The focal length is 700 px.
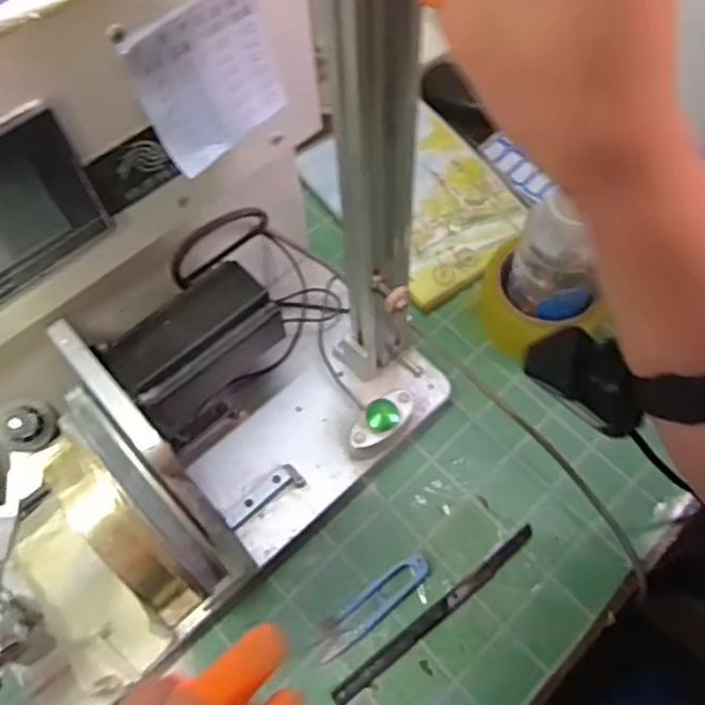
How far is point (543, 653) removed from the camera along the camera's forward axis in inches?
18.55

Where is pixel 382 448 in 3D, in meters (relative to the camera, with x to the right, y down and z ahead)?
(0.022, 0.070, 0.519)

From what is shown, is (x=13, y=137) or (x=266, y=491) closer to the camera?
(x=13, y=137)

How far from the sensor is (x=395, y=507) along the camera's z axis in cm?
52.4

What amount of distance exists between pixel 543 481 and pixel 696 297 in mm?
285

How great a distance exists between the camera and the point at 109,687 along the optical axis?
0.44 meters

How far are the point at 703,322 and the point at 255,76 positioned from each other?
9.70 inches

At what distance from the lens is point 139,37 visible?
12.08 inches

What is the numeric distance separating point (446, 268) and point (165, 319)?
9.88 inches

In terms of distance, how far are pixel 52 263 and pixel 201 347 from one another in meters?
0.12

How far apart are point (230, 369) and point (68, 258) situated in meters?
0.16

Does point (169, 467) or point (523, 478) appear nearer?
point (169, 467)

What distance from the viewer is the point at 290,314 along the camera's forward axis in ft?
1.89

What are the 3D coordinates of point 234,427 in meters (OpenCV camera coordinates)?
(-0.089, 0.056, 0.534)

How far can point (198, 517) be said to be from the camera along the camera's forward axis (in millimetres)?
348

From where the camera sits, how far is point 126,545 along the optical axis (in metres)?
0.34

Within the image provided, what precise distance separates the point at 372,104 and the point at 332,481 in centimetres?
29.1

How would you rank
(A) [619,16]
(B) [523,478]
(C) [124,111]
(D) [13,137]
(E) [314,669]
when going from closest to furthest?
(A) [619,16], (D) [13,137], (C) [124,111], (E) [314,669], (B) [523,478]

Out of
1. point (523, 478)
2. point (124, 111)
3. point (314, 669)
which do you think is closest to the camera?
point (124, 111)

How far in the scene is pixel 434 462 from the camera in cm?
53.9

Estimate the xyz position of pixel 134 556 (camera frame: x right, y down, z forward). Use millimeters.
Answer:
(-103, 96, 339)

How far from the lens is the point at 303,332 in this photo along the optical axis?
57.0 centimetres

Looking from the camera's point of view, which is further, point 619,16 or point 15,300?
point 15,300
